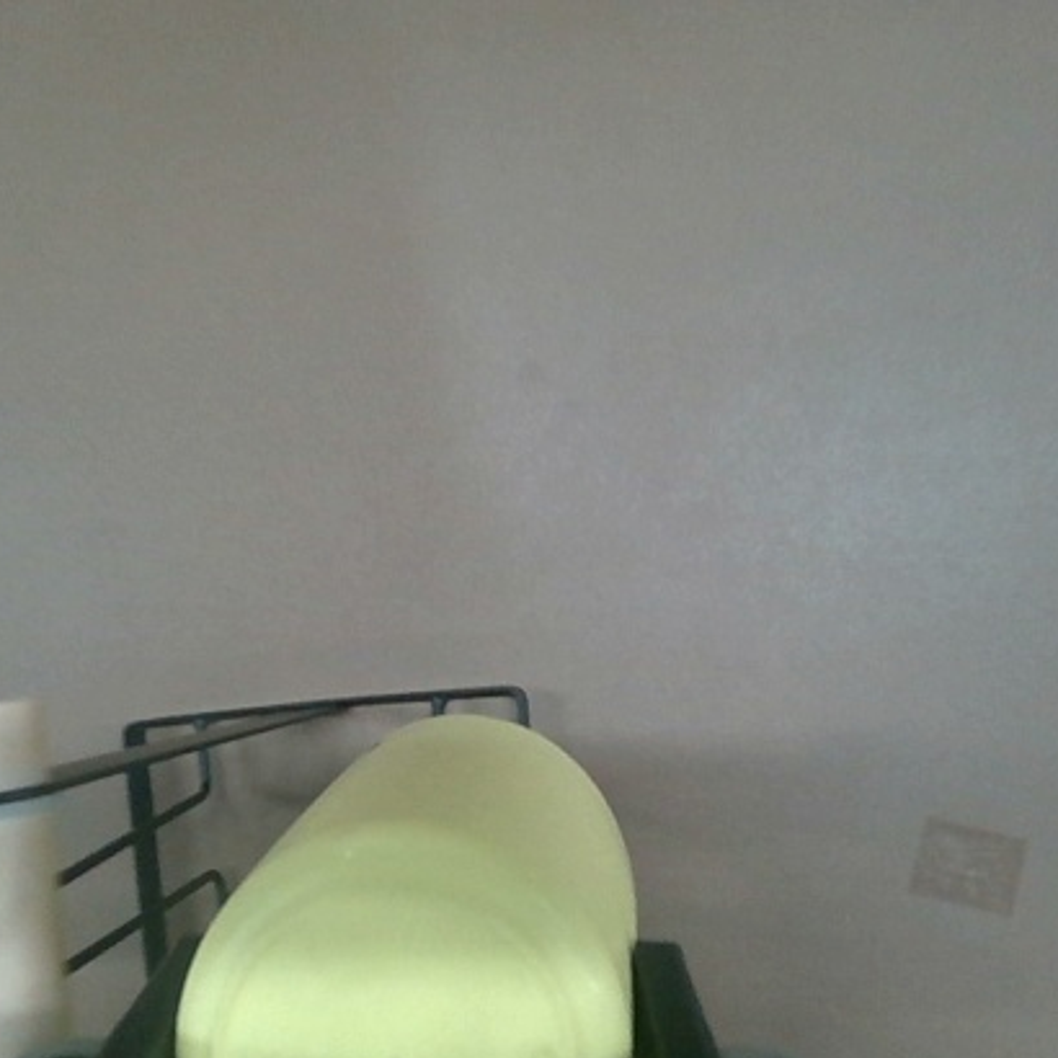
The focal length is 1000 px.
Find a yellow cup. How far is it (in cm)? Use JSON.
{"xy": [406, 1025], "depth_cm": 12.3}
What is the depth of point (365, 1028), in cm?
12.3
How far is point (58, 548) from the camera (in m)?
0.34
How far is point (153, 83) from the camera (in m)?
0.34
